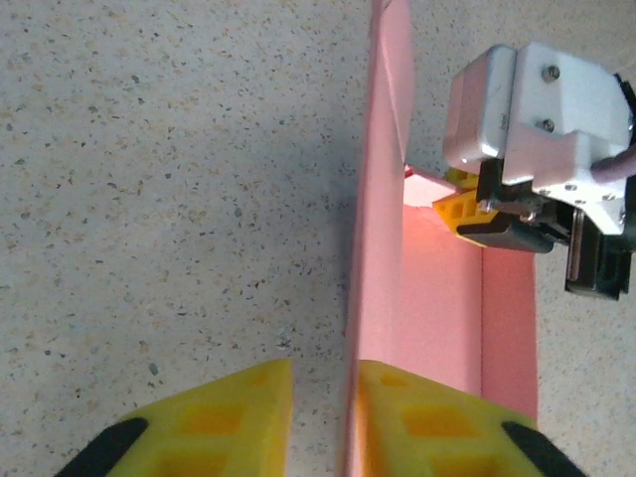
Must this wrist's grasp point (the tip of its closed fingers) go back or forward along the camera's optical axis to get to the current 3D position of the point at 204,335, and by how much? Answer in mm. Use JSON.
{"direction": "forward", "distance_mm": 92}

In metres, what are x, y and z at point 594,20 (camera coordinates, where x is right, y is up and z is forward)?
(0.330, 0.259, 0.457)

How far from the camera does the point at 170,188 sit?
7.56 inches

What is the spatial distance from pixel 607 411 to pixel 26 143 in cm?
43.9

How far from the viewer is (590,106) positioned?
13.7 cm

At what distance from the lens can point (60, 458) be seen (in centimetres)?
15.1

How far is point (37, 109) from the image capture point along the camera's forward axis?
171 millimetres

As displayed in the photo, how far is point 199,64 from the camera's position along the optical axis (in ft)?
0.69

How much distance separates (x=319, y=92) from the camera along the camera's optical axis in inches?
9.69

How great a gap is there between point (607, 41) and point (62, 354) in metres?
0.62

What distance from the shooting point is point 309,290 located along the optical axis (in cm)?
21.6

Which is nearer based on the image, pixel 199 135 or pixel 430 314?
pixel 199 135

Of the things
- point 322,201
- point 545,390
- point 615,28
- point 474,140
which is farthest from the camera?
point 615,28

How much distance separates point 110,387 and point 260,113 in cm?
15.8

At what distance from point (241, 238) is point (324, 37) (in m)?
0.15

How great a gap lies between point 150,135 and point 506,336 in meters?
0.24

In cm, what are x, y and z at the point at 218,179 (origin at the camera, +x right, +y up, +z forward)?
(-5.3, 3.1, 20.4)

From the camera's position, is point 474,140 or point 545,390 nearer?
point 474,140

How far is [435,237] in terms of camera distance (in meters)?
0.25

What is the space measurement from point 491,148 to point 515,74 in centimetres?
2.8

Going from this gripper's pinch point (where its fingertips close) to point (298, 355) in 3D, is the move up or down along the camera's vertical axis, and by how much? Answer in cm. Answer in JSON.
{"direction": "down", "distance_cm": 2.8}

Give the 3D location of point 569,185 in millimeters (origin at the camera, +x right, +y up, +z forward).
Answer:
(84, 18, 128)

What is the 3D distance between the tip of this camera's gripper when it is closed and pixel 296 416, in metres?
0.12

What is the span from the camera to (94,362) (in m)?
0.16

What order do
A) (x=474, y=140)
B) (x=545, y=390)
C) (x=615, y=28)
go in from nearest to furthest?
1. (x=474, y=140)
2. (x=545, y=390)
3. (x=615, y=28)

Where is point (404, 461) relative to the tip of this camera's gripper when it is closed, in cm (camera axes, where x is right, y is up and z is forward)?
(1.1, 0.3, -4.0)

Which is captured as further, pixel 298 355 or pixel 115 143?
pixel 298 355
